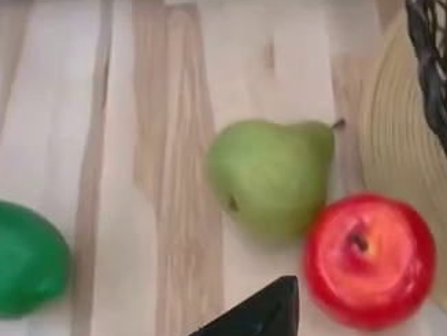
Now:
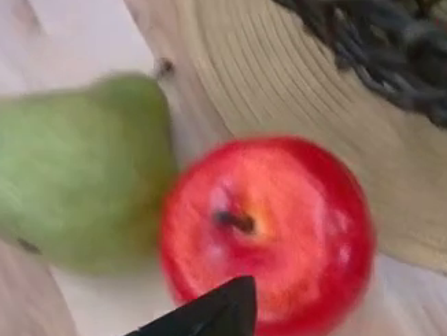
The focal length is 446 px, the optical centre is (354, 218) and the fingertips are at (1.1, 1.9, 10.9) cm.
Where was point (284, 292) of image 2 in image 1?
[369, 292]
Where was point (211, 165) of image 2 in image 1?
[358, 204]
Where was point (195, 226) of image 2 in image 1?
[335, 234]
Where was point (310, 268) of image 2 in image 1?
[388, 285]
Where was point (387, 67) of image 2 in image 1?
out of view
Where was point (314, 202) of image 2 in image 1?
[407, 249]
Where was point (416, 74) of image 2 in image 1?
out of view
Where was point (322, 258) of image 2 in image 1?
[397, 283]
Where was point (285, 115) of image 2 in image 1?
[404, 184]
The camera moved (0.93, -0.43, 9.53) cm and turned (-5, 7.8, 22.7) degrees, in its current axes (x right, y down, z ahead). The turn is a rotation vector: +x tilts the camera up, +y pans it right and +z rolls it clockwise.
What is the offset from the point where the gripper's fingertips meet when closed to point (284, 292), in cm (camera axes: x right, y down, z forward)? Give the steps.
In image 1: (369, 292)
Lens distortion: small
With the camera's turn undone = (369, 292) rotated by (5, -7.8, -22.7) degrees = (329, 254)
Shift in x = 329 - 284 = 45 px
Pixels from centre = 329 - 354 = -25 px
Depth = (focal length * move right - pixels from centre * move ahead) / shift = (446 * 0.93 - (-25) * 9.53) / 45 = (414.78 - (-238.25)) / 45 = 653.03 / 45 = 14.5 cm
Right of the camera = (x - centre x) * depth / focal length = (284 - 354) * 14.5 / 446 = -2.3 cm
Down from the camera = (y - centre y) * depth / focal length = (292 - 218) * 14.5 / 446 = 2.4 cm
From the fingertips = (right, down, depth) - fingertips = (-2.3, 2.4, 14.5) - (1.1, 1.9, 10.9) = (-3.4, 0.5, 3.6) cm
Is that point where the fingertips would close? no
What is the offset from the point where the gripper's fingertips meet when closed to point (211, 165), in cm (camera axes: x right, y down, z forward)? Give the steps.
In image 1: (358, 204)
Lens distortion: small
With the camera's turn undone = (358, 204) rotated by (5, -7.8, -22.7) degrees = (285, 177)
Shift in x = 285 - 211 = 74 px
Pixels from centre = 285 - 354 = -69 px
Depth = (focal length * move right - pixels from centre * move ahead) / shift = (446 * 0.93 - (-69) * 9.53) / 74 = (414.78 - (-657.57)) / 74 = 1072.35 / 74 = 14.5 cm
Right of the camera = (x - centre x) * depth / focal length = (211 - 354) * 14.5 / 446 = -4.6 cm
Down from the camera = (y - centre y) * depth / focal length = (165 - 218) * 14.5 / 446 = -1.7 cm
From the fingertips = (right, down, depth) - fingertips = (-4.6, -1.7, 14.5) - (1.1, 1.9, 10.9) = (-5.7, -3.6, 3.6) cm
Is that point where the fingertips would close? no
